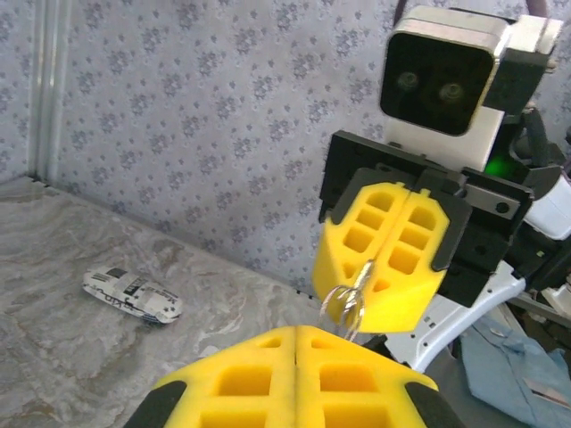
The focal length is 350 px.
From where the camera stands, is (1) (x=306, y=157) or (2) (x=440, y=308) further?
(1) (x=306, y=157)

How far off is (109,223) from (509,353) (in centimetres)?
97.6

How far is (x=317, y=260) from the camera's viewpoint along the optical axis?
0.493 ft

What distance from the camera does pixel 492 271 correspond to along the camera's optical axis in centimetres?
17.4

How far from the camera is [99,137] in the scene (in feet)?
2.512

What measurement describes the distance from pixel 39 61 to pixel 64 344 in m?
0.556

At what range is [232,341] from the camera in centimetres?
58.5

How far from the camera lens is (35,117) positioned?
0.731 metres

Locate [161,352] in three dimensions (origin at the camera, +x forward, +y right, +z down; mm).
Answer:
(518, -192, 206)

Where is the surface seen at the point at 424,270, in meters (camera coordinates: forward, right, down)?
(0.132, 0.051, 0.021)

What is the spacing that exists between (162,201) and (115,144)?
0.158m

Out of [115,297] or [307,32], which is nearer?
[115,297]

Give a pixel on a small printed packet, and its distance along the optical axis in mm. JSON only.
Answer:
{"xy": [133, 294], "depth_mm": 539}

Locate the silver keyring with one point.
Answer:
[351, 301]

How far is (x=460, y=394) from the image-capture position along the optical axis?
0.682m

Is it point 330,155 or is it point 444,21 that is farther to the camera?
point 330,155

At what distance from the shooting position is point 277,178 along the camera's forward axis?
0.748 meters

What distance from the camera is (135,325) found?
0.539 meters

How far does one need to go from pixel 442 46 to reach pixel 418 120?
3.3 centimetres
